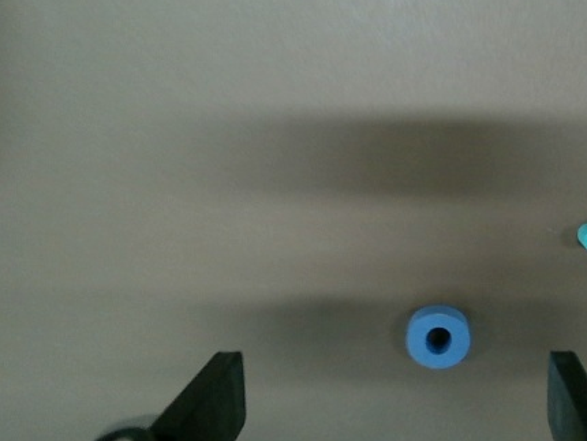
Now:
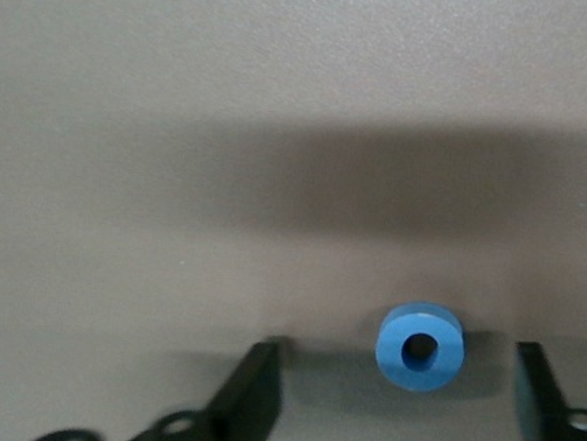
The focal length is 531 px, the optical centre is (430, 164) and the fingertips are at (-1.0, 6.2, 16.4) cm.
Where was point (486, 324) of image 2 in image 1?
[485, 317]
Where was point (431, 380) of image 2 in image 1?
[447, 360]
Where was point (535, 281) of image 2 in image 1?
[519, 283]
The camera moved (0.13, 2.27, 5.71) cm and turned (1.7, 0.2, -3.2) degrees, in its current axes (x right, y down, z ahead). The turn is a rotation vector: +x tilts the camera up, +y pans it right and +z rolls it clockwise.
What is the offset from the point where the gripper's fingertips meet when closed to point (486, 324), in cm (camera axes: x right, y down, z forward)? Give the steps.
Match in image 1: (485, 317)
Lens distortion: small, but the shift is too small to rely on once the turn is undone
Estimated depth ≈ 15.6 cm
Right of the camera = (x - centre x) · depth / focal length = (486 - 430) · 15.6 / 531 = 1.6 cm
Down from the camera = (y - centre y) · depth / focal length = (324 - 164) · 15.6 / 531 = 4.7 cm
From the fingertips = (right, down, depth) - fingertips = (1.6, 4.7, 15.6) - (-1.0, 6.2, 16.4) = (2.6, -1.5, -0.8) cm
Between the fingers? maybe
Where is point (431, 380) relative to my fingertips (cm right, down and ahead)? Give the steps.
Match in image 1: (447, 360)
Lens distortion: small
Corrected for the turn = (447, 360) rotated by (-1.7, -0.2, 3.2) degrees = (434, 379)
Parallax in x = 434 - 431 = 3 px, too small to triangulate
Estimated depth ≈ 15.4 cm
Right of the camera = (x - centre x) · depth / focal length = (431 - 430) · 15.4 / 531 = 0.0 cm
Down from the camera = (y - centre y) · depth / focal length = (380 - 164) · 15.4 / 531 = 6.3 cm
From the fingertips = (right, down, depth) - fingertips = (0.0, 6.3, 15.4) - (-1.0, 6.2, 16.4) = (1.0, 0.1, -1.0) cm
Between the fingers? yes
